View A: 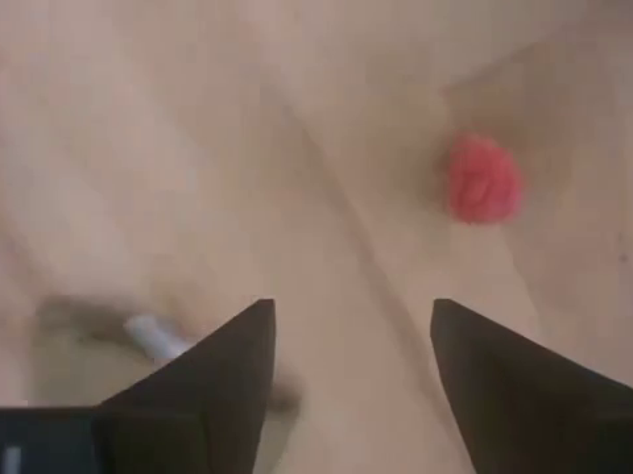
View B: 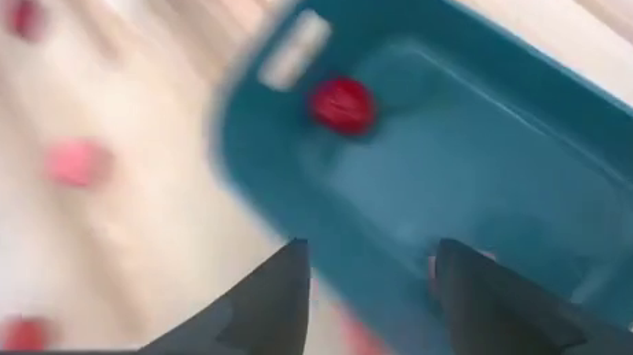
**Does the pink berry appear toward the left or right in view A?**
Right.

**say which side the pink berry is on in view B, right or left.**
Left.

